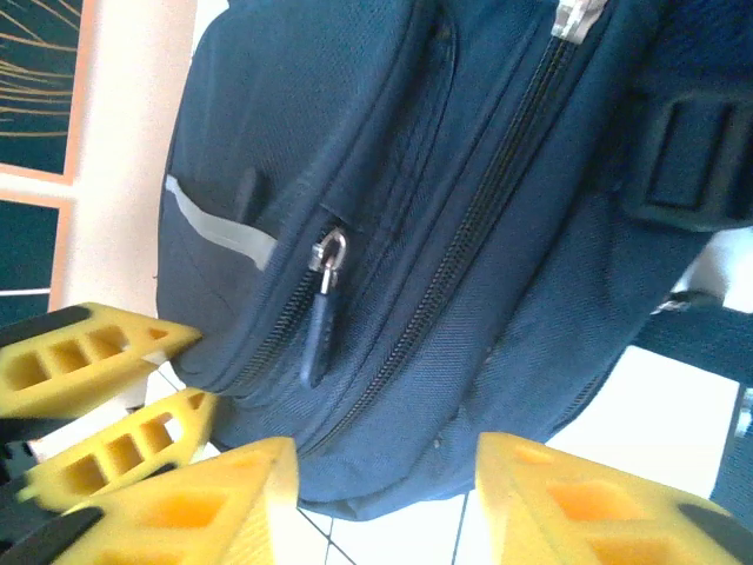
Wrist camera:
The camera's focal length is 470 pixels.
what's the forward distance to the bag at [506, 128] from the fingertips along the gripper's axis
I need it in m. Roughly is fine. 0.06 m.
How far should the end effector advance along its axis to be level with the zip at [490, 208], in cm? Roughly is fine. 6 cm.
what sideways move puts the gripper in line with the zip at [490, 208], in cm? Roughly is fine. Right 3 cm.
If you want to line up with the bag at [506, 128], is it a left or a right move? Right.
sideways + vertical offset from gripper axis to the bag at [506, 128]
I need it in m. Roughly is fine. Right 0.03 m, then up 0.06 m.
